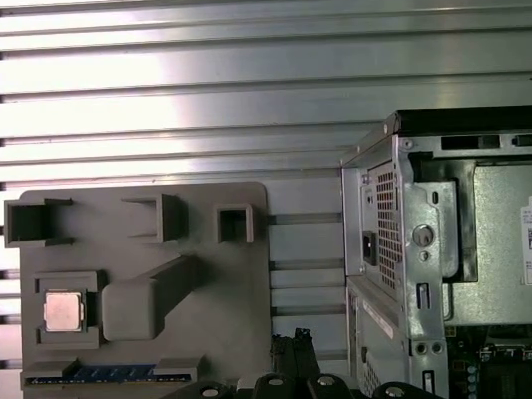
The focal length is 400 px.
**Question:** For a two-finger grasp, how wide is the cpu at pixel (63, 311)? Answer in millimetres.
**Answer:** 33 mm.

**Question:** what is distance between the memory stick at pixel (111, 374) and the cpu at pixel (63, 311)
Answer in millimetres.
**Answer:** 66 mm.

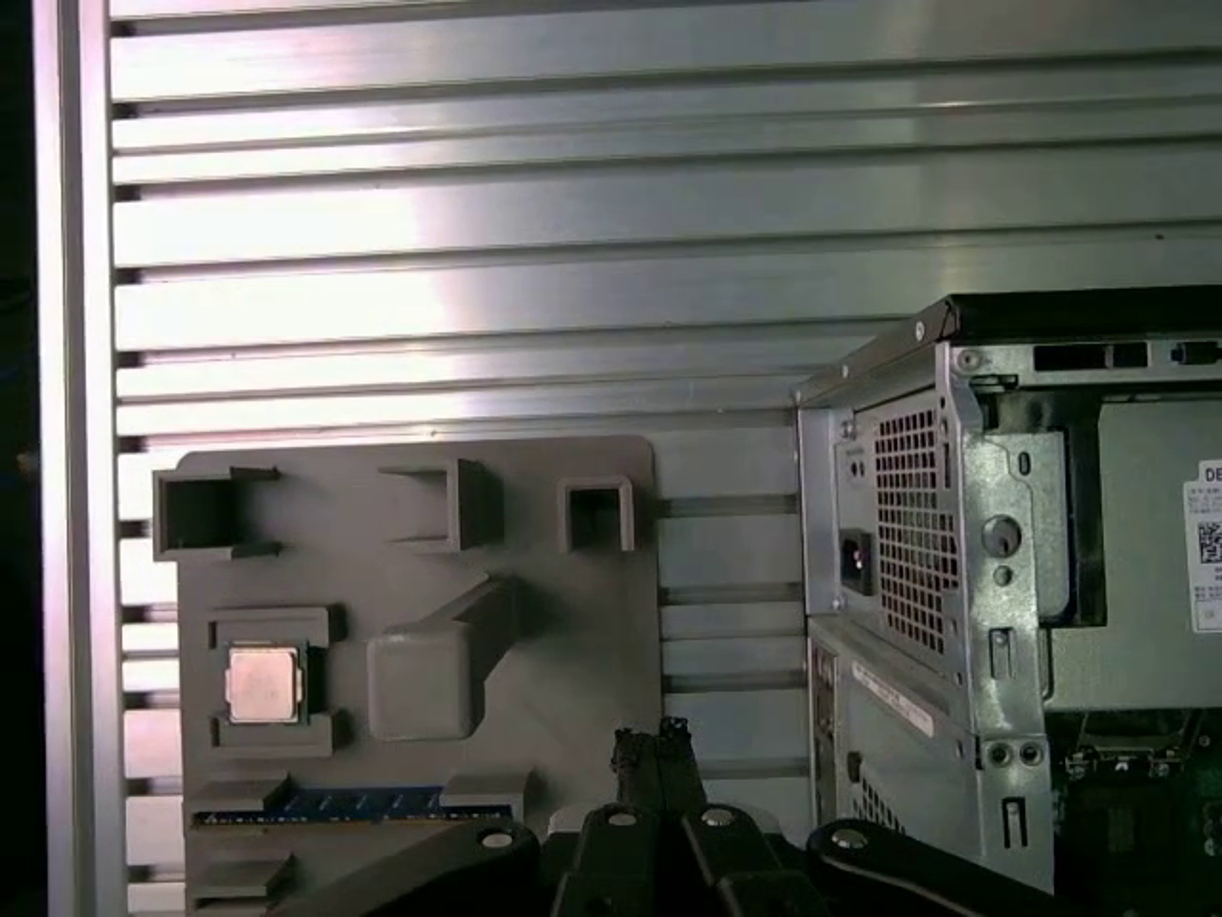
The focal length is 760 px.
**Question:** what is distance between the blue-edged card at pixel (327, 812) and the cpu at pixel (264, 681)
Answer in millimetres.
**Answer:** 63 mm.

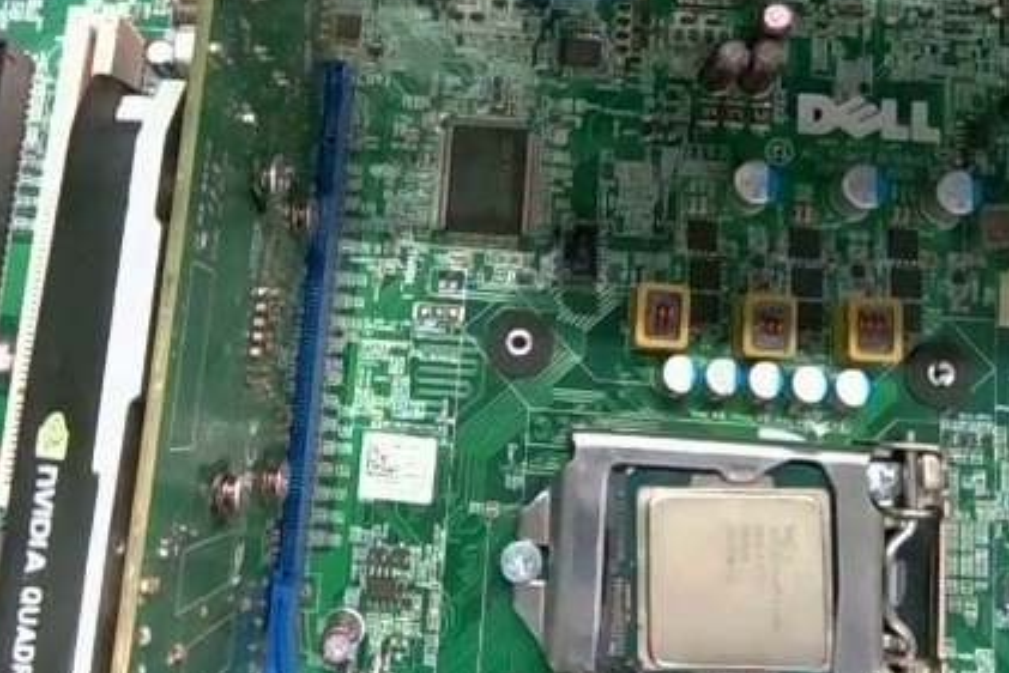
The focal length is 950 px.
**Question:** what is distance between the graphics card at pixel (104, 461) and the cpu at pixel (734, 576)
Answer in millimetres.
**Answer:** 107 mm.

